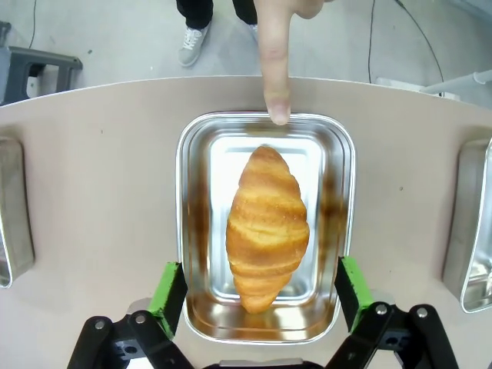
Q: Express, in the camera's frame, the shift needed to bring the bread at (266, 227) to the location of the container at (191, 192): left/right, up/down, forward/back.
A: 59 millimeters left, 26 millimeters up, 13 millimeters forward
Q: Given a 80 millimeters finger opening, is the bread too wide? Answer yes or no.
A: no
